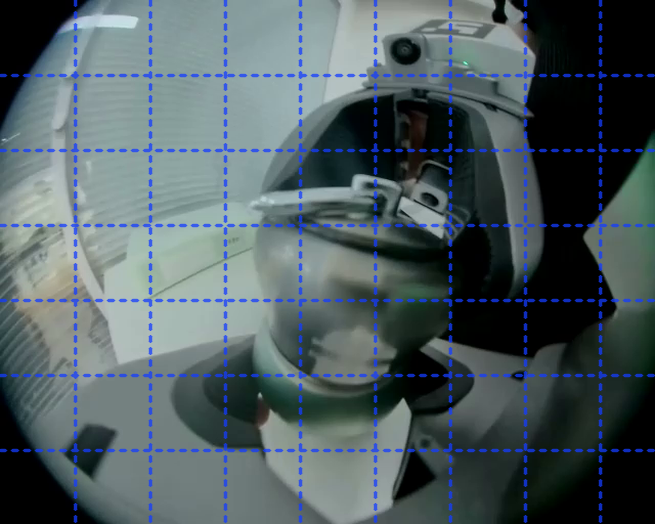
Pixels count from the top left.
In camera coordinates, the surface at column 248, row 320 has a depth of 15.7 cm.
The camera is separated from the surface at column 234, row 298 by 18.1 cm.
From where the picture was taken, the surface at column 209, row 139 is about 31.8 cm away.
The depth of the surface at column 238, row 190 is 49.4 cm.
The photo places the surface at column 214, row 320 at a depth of 14.7 cm.
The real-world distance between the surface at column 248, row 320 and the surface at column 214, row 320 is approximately 4.1 cm.
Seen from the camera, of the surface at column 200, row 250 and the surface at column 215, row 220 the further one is the surface at column 215, row 220.
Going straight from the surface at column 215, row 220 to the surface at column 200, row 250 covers 9.2 cm.
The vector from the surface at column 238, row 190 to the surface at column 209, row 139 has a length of 20.5 cm.
